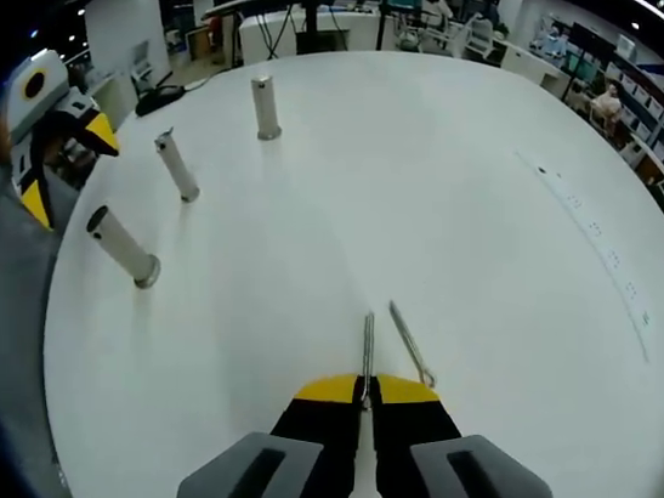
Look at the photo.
What's the distance to the thin cotter pin at x=368, y=343 from the camera position? (in cm)

12.5cm

In this image, which is closer: the spot at pixel x=256, y=63 or the spot at pixel x=216, y=372?

the spot at pixel x=216, y=372

Compared with the spot at pixel x=555, y=261, is the spot at pixel x=287, y=360 closer to the camera?

yes

please estimate depth for the spot at pixel x=495, y=143
(in cm)

24.1cm

